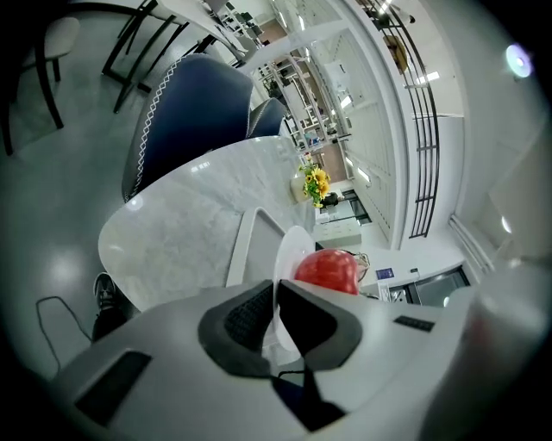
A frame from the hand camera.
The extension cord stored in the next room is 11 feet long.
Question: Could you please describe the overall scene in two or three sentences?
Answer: A gripper with dark fingers is over a pale, marbled table, close to a round red object, a white plate-like item and a gray tray. Yellow flowers stand on the table, and a dark blue chair is beside it. The room is bright and modern, with a gray floor, glass partitions and a railing higher up.

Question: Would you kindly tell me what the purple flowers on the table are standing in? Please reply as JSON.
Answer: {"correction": "The flowers on the table are yellow, not purple.", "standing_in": "a small pale vase or pot"}

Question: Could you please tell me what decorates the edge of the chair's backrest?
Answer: White zigzag-like stitching

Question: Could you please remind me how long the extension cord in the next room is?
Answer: 11 feet

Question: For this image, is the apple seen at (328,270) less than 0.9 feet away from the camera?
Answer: Yes

